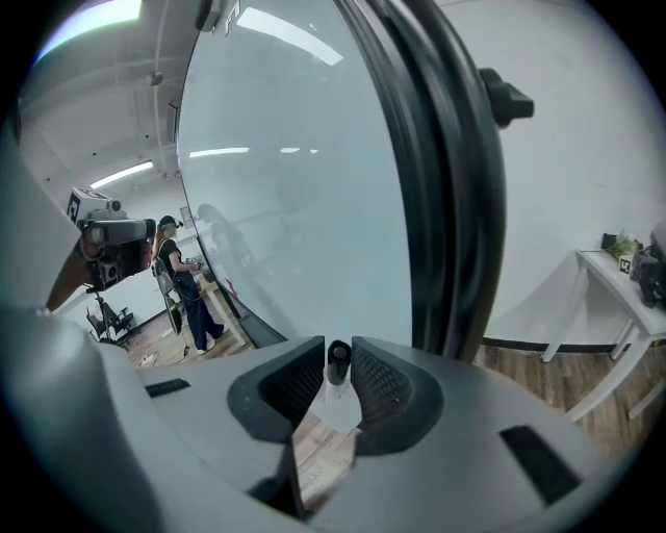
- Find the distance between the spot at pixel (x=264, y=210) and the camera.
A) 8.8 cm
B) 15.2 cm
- B)
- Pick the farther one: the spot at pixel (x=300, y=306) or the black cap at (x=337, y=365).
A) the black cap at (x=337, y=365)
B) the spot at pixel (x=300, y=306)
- B)
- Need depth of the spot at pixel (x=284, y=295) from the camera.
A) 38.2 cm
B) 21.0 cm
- B)
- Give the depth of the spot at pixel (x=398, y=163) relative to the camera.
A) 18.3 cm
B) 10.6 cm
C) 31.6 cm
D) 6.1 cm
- D)
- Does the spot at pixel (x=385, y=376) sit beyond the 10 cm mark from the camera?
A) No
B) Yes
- A)
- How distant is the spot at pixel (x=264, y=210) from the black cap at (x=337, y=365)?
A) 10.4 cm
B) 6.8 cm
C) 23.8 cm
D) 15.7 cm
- D)
